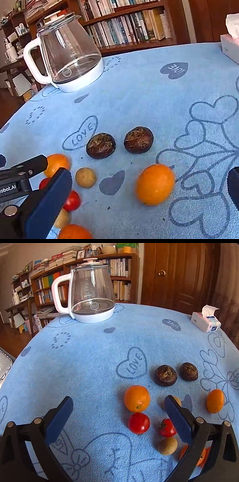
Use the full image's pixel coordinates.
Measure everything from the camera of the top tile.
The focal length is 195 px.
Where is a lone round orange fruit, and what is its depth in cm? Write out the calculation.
Pixel: (154, 184)
Edge pixels: (138, 176), (171, 193)
Apparent span = √((171 − 138)² + (193 − 176)²) = 37 px
Actual span ≈ 3.7 cm
Depth = focal length × actual span / apparent span = 195 × 3.7 / 37 = 19.5 cm
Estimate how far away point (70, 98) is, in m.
0.436
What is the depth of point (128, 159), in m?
0.253
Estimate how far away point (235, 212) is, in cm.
15.6
